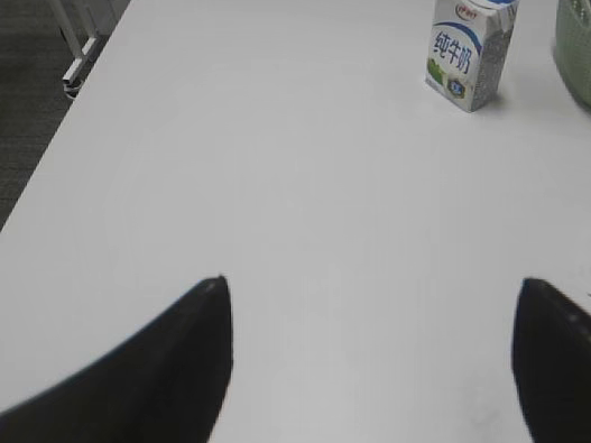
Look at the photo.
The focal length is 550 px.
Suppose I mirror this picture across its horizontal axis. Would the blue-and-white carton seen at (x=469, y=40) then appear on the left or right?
Right.

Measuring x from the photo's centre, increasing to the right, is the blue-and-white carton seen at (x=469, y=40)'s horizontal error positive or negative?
Positive.

